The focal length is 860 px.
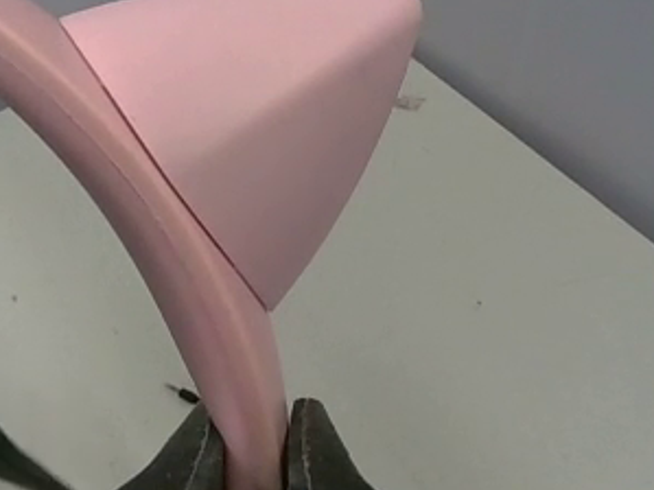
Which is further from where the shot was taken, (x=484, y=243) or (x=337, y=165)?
(x=484, y=243)

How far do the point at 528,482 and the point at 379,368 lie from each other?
148mm

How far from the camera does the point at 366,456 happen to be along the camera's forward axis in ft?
2.117

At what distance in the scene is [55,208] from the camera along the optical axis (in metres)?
0.834

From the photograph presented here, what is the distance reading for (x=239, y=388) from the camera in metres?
0.114

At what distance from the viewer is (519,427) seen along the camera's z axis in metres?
0.658

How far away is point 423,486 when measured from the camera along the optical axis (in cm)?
62.7

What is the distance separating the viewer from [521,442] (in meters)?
0.650

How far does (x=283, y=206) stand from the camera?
0.384 feet

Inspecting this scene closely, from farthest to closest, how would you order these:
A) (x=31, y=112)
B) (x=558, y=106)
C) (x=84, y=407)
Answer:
(x=558, y=106)
(x=84, y=407)
(x=31, y=112)

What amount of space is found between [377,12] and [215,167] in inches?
1.29

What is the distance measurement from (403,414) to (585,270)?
0.719 feet

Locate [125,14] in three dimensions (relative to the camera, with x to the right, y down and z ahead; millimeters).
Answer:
(-27, -31, 116)

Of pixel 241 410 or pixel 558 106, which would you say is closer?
pixel 241 410

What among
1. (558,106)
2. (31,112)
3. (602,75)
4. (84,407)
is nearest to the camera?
(31,112)

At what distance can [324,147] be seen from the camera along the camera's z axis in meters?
0.119

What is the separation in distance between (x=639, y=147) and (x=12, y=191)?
592 mm

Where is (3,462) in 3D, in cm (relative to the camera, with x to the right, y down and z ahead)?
(-17.3, 11.6, 44.3)

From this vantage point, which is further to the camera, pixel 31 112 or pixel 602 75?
pixel 602 75

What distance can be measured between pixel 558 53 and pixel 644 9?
10.8 centimetres

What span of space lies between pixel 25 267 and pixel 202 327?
2.372 ft

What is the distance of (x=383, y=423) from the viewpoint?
0.664 m

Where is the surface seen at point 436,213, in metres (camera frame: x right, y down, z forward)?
(0.102, -0.028, 0.810)
